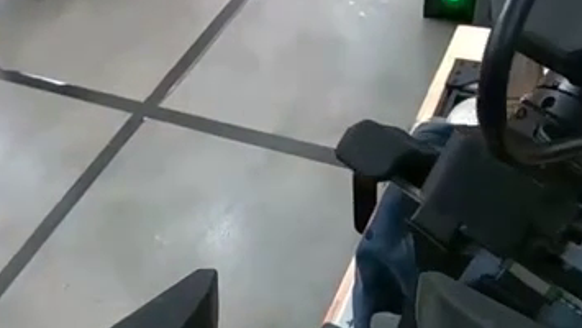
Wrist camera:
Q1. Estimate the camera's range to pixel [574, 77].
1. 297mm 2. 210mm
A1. 2

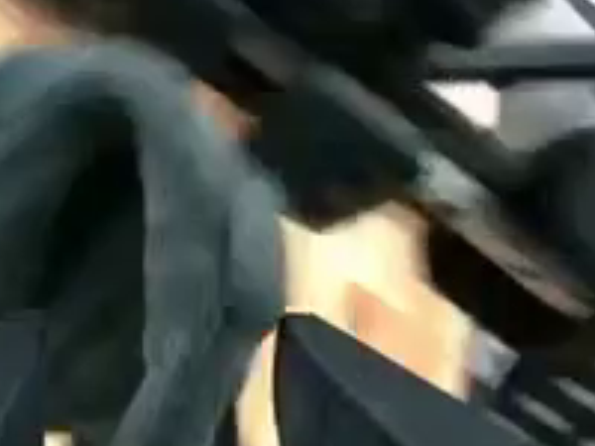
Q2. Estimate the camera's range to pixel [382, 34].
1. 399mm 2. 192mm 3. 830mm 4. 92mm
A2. 2

